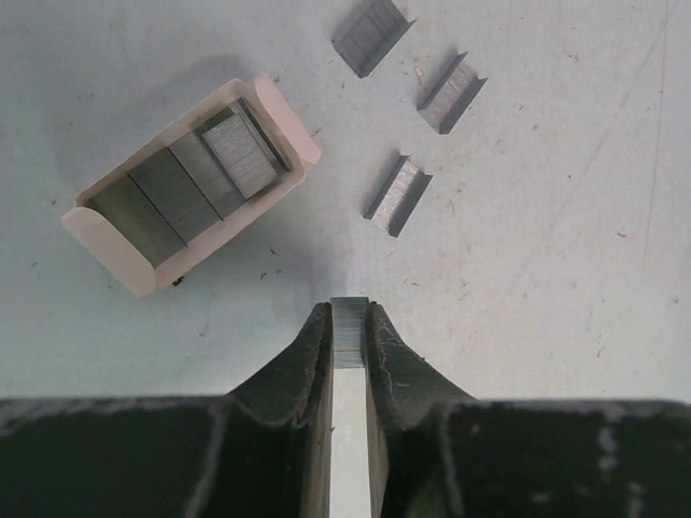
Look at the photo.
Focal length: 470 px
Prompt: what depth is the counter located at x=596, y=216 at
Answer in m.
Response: 0.208 m

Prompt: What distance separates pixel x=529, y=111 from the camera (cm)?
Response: 18.2 cm

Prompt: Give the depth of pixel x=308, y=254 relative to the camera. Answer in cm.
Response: 15.8 cm

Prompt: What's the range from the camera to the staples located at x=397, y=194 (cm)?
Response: 16.6 cm

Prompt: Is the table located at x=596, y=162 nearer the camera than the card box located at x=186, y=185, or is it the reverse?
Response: The card box

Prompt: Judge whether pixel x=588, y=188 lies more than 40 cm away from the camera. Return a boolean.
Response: False

